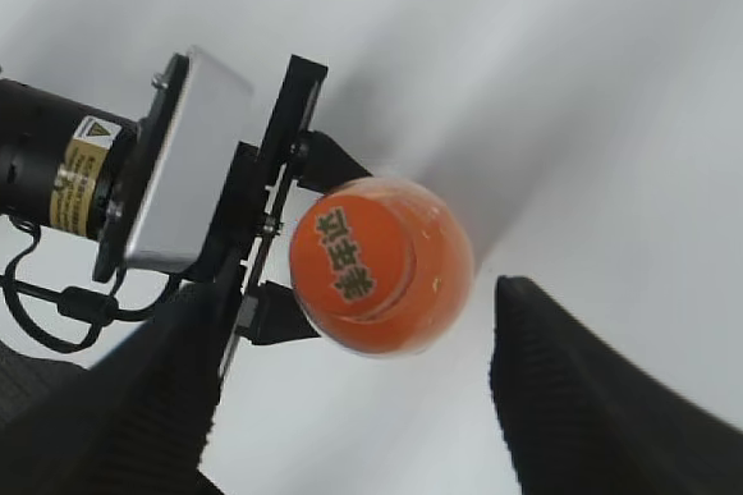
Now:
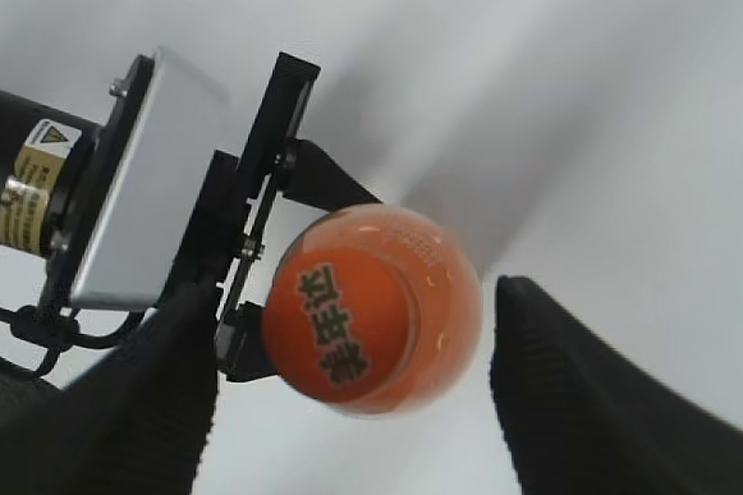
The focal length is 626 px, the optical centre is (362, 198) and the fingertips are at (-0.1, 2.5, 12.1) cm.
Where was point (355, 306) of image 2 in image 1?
[362, 240]
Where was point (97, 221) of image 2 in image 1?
[146, 190]
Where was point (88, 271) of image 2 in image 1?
[140, 232]
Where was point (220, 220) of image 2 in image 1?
[245, 199]
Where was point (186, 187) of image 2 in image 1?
[217, 166]
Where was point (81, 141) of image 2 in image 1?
[121, 134]
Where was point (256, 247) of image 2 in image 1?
[276, 224]
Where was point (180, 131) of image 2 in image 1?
[212, 117]
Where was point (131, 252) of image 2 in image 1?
[174, 218]
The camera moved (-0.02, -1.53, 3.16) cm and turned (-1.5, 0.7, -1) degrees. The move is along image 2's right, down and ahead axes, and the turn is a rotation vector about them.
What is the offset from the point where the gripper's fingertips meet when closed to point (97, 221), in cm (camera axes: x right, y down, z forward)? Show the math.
Same point in image 1: (146, 190)
Lens distortion: small
Corrected for the turn = (146, 190) rotated by (1.5, -0.7, 1) degrees = (138, 170)
Shift in y = 170 − 221 = -51 px
Pixels from centre = 170 − 198 = -28 px
Depth = (focal length × move down − pixels from centre × move ahead) / shift = (626 × (-1.53) − (-28) × 3.16) / (-51) = (-957.78 − (-88.48)) / (-51) = -869.3 / (-51) = 17.0 cm
Right of the camera = (x − centre x) × depth / focal length = (97 − 362) × 17.0 / 626 = -7.2 cm
Down from the camera = (y − centre y) × depth / focal length = (221 − 198) × 17.0 / 626 = 0.6 cm
From the fingertips = (right, down, depth) − fingertips = (-7.2, 0.6, 17.0) − (-0.1, 2.5, 12.1) = (-7.1, -1.9, 4.9) cm
Between the fingers? no
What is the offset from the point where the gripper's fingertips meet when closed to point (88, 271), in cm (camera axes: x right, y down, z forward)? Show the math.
Same point in image 1: (140, 232)
Lens distortion: small
Corrected for the turn = (140, 232) rotated by (1.5, -0.7, 1) degrees = (131, 212)
Shift in y = 212 − 271 = -59 px
Pixels from centre = 212 − 198 = 14 px
Depth = (focal length × move down − pixels from centre × move ahead) / shift = (626 × (-1.53) − 14 × 3.16) / (-59) = (-957.78 − 44.24) / (-59) = -1002.02 / (-59) = 17.0 cm
Right of the camera = (x − centre x) × depth / focal length = (88 − 362) × 17.0 / 626 = -7.4 cm
Down from the camera = (y − centre y) × depth / focal length = (271 − 198) × 17.0 / 626 = 2.0 cm
From the fingertips = (right, down, depth) − fingertips = (-7.4, 2.0, 17.0) − (-0.1, 2.5, 12.1) = (-7.3, -0.5, 4.9) cm
Between the fingers? no
